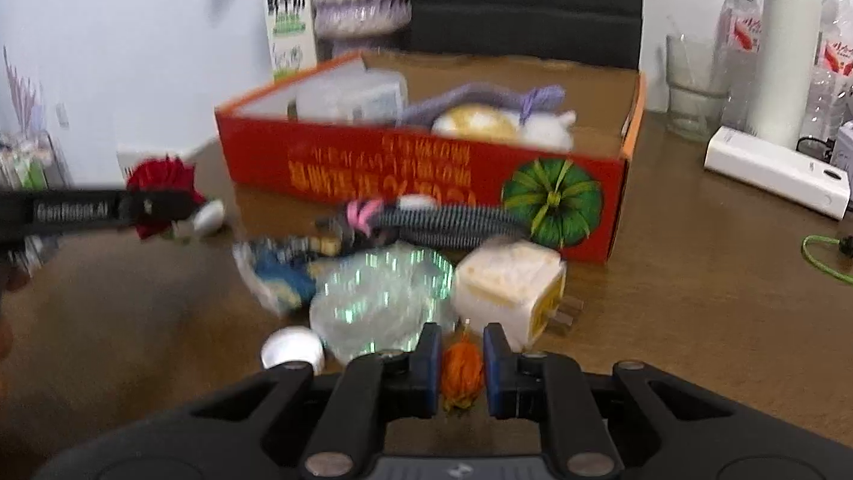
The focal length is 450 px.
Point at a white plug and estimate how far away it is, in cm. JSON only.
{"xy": [508, 292], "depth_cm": 19.5}
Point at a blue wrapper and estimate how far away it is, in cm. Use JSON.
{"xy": [281, 268], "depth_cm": 21.3}
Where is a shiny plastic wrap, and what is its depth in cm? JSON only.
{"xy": [383, 298], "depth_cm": 18.1}
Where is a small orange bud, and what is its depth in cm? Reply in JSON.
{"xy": [461, 374], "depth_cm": 11.8}
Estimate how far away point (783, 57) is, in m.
0.328
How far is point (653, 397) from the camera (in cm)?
7.5
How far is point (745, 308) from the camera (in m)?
0.220
